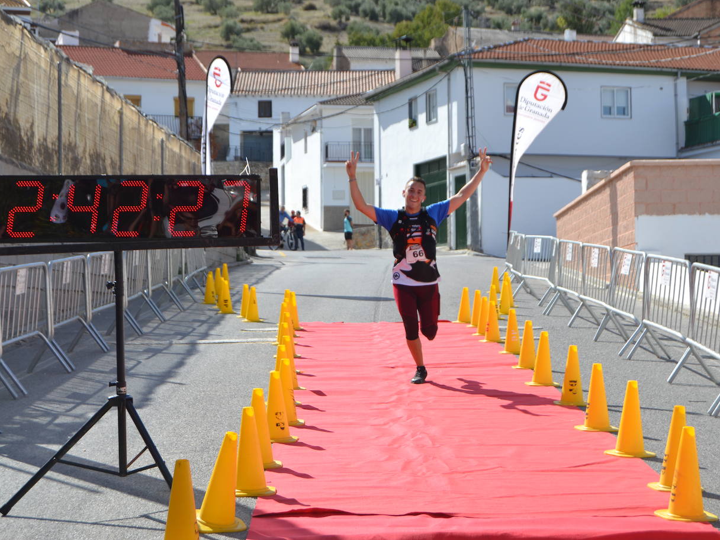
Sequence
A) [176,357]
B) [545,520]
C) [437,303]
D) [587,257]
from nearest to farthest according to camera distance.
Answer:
[545,520] < [437,303] < [176,357] < [587,257]

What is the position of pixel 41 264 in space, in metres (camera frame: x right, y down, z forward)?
(-3.60, -0.06, 10.35)

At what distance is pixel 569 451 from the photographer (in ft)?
21.5

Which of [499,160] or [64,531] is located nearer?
[64,531]

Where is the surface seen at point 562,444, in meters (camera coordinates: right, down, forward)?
(1.50, 1.30, 6.75)

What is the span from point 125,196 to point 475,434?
3.21 m

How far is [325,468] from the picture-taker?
20.1 feet

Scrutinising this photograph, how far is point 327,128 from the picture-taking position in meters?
51.6

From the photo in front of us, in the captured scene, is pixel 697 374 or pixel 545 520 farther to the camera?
pixel 697 374

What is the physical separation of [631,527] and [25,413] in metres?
5.53

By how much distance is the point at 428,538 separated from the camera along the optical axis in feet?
15.5

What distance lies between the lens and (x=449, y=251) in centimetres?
3550

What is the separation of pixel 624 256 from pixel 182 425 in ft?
22.6

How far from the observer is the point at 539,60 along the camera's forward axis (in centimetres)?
3456

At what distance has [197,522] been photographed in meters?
4.82

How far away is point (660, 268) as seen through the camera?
34.8 feet

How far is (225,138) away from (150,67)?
7.34 m

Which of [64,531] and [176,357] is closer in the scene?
[64,531]

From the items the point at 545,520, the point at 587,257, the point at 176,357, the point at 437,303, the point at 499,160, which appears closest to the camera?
the point at 545,520

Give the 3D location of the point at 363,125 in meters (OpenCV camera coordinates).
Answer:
(0.19, -8.30, 52.56)

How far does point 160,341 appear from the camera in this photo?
1258cm

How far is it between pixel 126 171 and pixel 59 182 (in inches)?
575

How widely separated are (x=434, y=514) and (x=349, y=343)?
7046 millimetres
